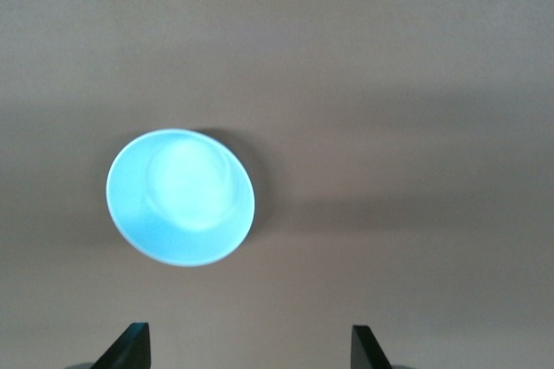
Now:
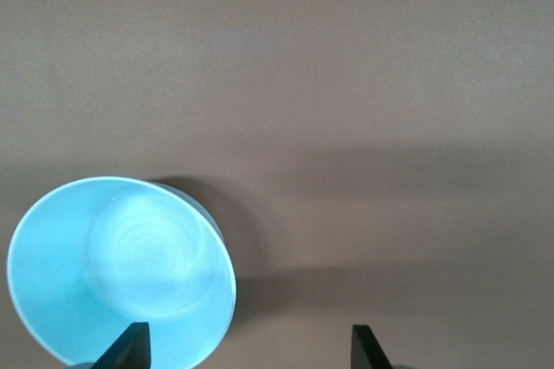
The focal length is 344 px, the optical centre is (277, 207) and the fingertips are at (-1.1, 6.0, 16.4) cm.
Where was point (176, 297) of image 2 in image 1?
[208, 214]
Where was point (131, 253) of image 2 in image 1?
[178, 182]
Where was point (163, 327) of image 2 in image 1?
[197, 236]
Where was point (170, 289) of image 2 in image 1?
[204, 208]
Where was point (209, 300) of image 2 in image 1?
[232, 217]
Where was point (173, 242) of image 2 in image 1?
[207, 175]
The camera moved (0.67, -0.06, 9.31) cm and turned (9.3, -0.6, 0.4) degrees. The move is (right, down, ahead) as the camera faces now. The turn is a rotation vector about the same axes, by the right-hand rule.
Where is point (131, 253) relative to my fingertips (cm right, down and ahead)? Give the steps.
Same point in image 1: (178, 182)
Lens distortion: small
With the camera's turn undone = (178, 182) rotated by (-9.3, 0.6, -0.4) degrees = (182, 239)
Shift in x = 182 − 131 = 51 px
Pixels from centre = 182 − 277 = -95 px
Depth = (focal length × move right − pixels from centre × move ahead) ÷ shift = (344 × 0.67 − (-95) × 9.31) ÷ 51 = (230.48 − (-884.45)) ÷ 51 = 1114.93 ÷ 51 = 21.9 cm
Right of the camera = (x − centre x) × depth ÷ focal length = (131 − 277) × 21.9 ÷ 344 = -9.3 cm
Down from the camera = (y − centre y) × depth ÷ focal length = (253 − 207) × 21.9 ÷ 344 = 2.9 cm
From the fingertips = (right, down, depth) − fingertips = (-9.3, 2.9, 21.9) − (-1.1, 6.0, 16.4) = (-8.2, -3.1, 5.5) cm
Between the fingers? no
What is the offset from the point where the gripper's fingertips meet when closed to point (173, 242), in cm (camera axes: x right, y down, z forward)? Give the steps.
Same point in image 1: (207, 175)
Lens distortion: small
With the camera's turn undone = (207, 175) rotated by (-9.3, 0.6, -0.4) degrees = (211, 231)
Shift in x = 211 − 173 = 38 px
Pixels from centre = 211 − 277 = -66 px
Depth = (focal length × move right − pixels from centre × move ahead) ÷ shift = (344 × 0.67 − (-66) × 9.31) ÷ 38 = (230.48 − (-614.46)) ÷ 38 = 844.94 ÷ 38 = 22.2 cm
Right of the camera = (x − centre x) × depth ÷ focal length = (173 − 277) × 22.2 ÷ 344 = -6.7 cm
Down from the camera = (y − centre y) × depth ÷ focal length = (242 − 207) × 22.2 ÷ 344 = 2.3 cm
From the fingertips = (right, down, depth) − fingertips = (-6.7, 2.3, 22.2) − (-1.1, 6.0, 16.4) = (-5.6, -3.7, 5.8) cm
Between the fingers? no
